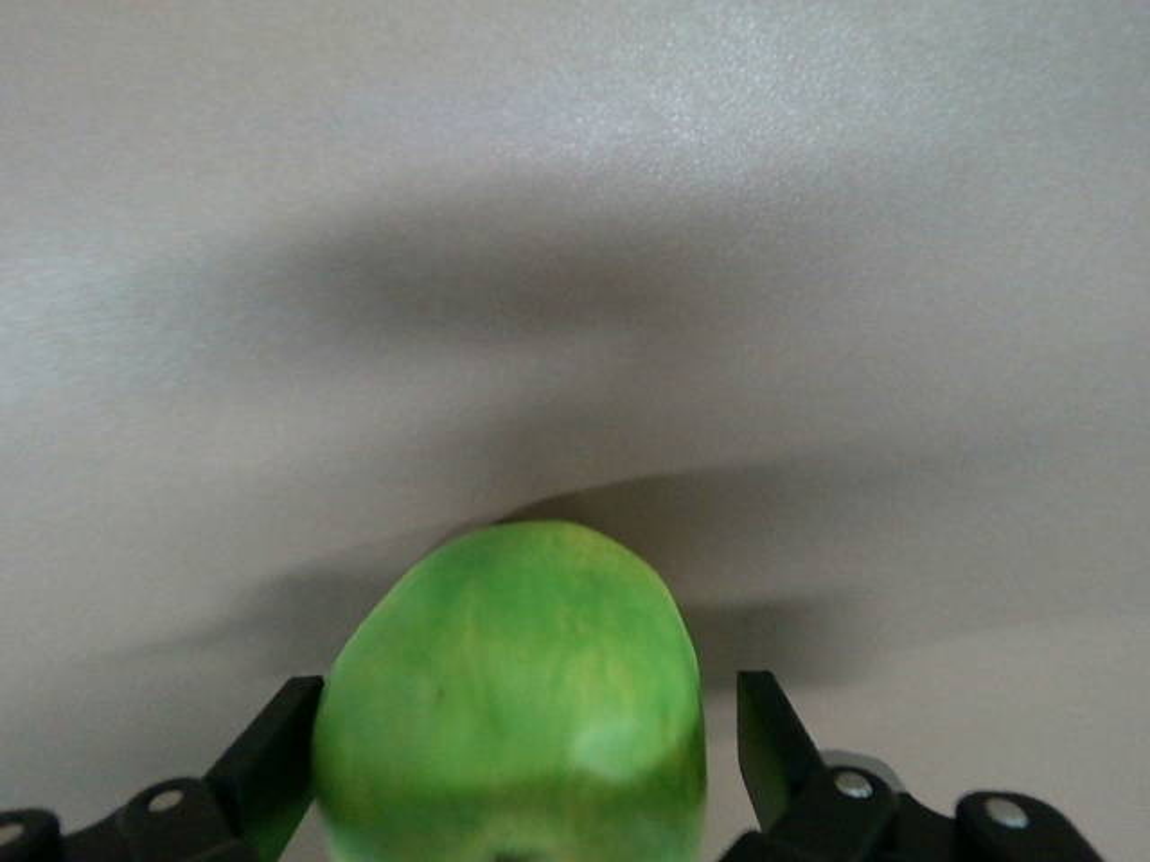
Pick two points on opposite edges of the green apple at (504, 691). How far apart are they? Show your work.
Physical span ~ 7.1 cm
Edges: (326, 691), (699, 691)
Apparent span = 699 - 326 = 373 px
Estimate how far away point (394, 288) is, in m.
0.150
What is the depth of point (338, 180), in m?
0.143
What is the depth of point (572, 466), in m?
0.162
